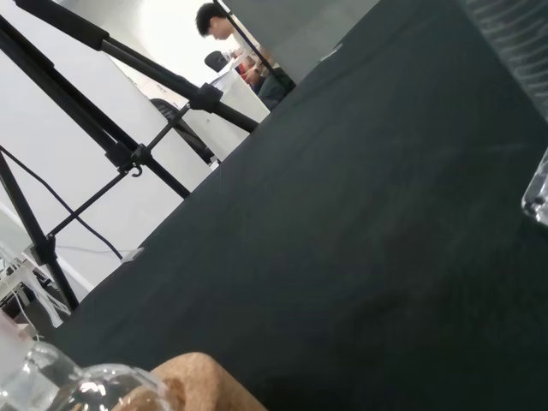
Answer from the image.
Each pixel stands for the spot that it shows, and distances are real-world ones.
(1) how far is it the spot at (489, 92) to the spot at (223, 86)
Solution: approx. 253 centimetres
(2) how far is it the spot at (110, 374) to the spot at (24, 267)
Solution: approx. 254 centimetres
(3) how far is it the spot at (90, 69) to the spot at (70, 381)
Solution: approx. 247 centimetres
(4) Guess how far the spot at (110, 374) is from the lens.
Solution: approx. 15 centimetres
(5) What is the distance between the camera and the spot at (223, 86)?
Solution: approx. 270 centimetres
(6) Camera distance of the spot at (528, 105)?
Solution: approx. 22 centimetres
